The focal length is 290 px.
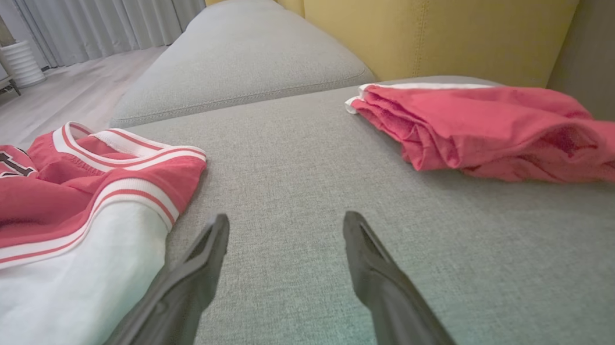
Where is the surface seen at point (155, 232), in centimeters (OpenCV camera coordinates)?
(-9.1, 3.5, 16.0)

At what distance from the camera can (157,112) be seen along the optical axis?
523 mm

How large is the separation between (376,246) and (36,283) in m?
0.20

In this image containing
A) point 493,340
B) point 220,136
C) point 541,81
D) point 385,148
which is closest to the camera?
point 493,340

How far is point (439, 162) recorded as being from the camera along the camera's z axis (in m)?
0.20

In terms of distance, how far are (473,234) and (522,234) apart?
0.03 metres

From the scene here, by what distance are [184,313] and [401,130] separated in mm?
196

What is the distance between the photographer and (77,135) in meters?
0.27

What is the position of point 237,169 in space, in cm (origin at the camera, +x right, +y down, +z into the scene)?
(-5.9, -0.2, 23.5)

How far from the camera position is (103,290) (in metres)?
0.12

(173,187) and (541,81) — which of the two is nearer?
(173,187)

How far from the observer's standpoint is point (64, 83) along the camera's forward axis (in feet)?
7.92

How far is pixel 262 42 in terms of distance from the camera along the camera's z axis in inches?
28.85

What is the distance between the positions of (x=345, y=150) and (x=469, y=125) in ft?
0.30

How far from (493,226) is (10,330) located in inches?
11.11

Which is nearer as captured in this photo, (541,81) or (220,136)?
(220,136)

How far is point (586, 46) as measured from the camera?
0.53 m

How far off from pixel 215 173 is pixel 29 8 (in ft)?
14.13

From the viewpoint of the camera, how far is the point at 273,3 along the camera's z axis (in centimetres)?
177.2

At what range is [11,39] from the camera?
2.46 meters

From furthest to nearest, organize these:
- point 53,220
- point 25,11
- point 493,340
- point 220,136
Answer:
point 25,11 → point 220,136 → point 53,220 → point 493,340

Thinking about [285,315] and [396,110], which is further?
[396,110]

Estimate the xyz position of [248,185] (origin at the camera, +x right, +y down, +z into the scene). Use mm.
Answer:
(-45, 10, 217)
